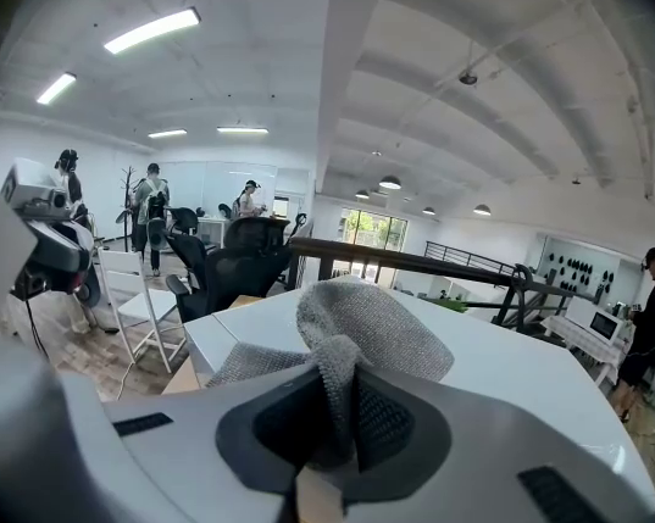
### From this vantage point, how far off is the point at (238, 177), in feet? A rough figure will do.
16

### Estimate the camera's range to the point at (214, 165). (Unit: feet) A rough figure will do.
15

### how far apart the point at (188, 145) and the point at (226, 161)
(Unit: feet) A rough figure will do.
4

### what is distance between the point at (471, 366) and the point at (238, 177)
(Unit: feet) A rough figure will do.
19

### the point at (290, 335) further from lens than the point at (188, 145)
no

### I want the one farther from the camera, the point at (471, 366) or the point at (311, 116).
point at (311, 116)

### From where this photo was taken, how far away is the point at (226, 161), in feet? A rough figure will do.
16

